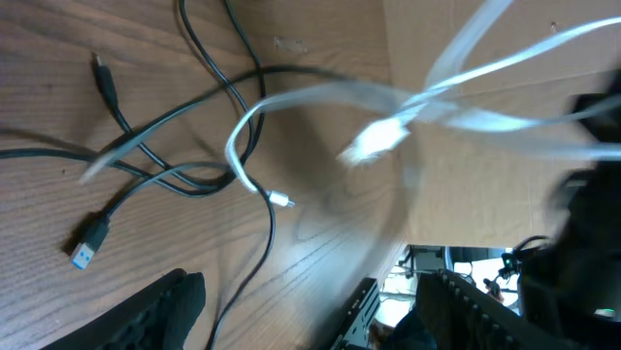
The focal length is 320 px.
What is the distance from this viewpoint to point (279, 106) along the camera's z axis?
410mm

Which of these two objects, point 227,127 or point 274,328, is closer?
point 227,127

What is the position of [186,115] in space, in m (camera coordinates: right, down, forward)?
(-0.114, -0.055, 0.286)

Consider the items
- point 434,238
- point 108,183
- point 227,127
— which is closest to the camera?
point 108,183

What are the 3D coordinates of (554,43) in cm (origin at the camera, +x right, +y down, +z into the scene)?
(52.8, -28.8, 68.1)

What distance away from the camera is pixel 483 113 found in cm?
78.1

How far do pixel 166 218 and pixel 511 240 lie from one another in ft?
2.830

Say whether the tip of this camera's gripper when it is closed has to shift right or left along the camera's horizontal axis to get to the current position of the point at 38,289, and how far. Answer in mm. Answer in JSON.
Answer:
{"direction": "left", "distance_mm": 164}

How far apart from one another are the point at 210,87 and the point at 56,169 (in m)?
0.153

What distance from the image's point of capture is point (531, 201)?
2.543 ft

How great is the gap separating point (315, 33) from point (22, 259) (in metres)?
0.460

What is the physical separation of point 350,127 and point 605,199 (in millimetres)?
453

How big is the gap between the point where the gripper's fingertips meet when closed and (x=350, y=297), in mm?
508

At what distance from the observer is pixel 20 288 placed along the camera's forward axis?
181 mm

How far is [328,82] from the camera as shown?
533 mm

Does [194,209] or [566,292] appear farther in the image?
[194,209]

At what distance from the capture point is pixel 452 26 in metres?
0.768

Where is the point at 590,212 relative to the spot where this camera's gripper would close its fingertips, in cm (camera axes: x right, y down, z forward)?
(16.4, -1.2, 8.8)

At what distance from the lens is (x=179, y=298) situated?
0.087 m

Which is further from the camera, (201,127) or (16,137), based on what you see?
(201,127)

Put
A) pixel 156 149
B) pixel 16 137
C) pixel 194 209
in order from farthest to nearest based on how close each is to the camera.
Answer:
pixel 194 209, pixel 156 149, pixel 16 137

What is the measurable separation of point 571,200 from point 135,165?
303 mm

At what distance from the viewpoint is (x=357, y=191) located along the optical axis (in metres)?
0.617

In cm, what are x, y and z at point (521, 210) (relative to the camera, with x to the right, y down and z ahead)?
(52.8, 8.9, 79.1)

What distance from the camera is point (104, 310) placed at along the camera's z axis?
0.713ft

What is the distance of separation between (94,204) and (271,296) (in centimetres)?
22.4

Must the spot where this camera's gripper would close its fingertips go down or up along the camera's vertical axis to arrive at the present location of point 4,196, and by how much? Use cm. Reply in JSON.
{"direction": "up", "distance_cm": 2.2}
